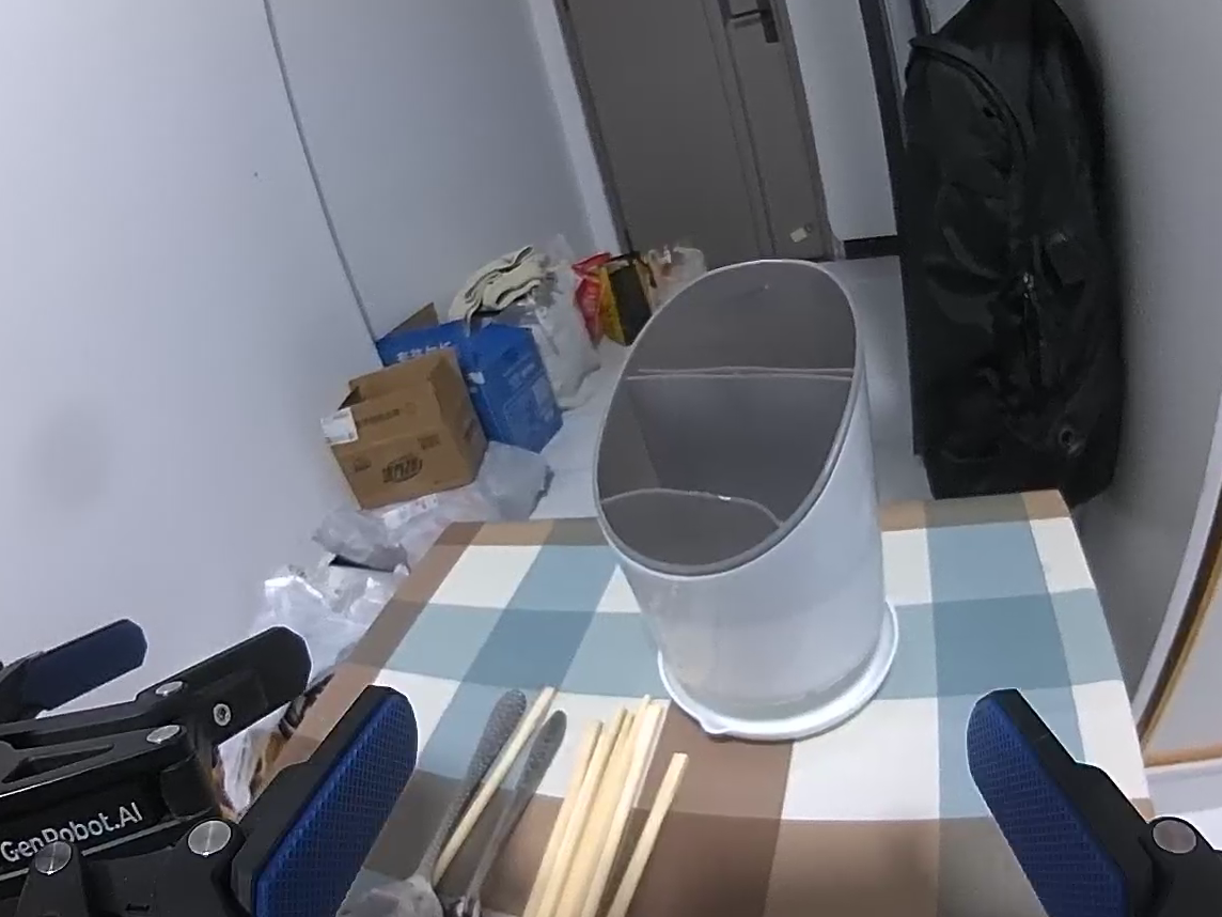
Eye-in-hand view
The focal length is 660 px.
How far into the scene is the black backpack seen at (1002, 190), counting from the camera? No need to be exact. Write numbers in words. fourteen inches
Looking at the white divided utensil holder seen at (735, 466), how wide is it? No need to be exact. Write numbers in words. four inches
The white divided utensil holder seen at (735, 466) — depth? No need to be exact. Write numbers in words. eleven inches
What's the biggest dimension of the white divided utensil holder seen at (735, 466)? No need to be exact. Write numbers in words. eight inches
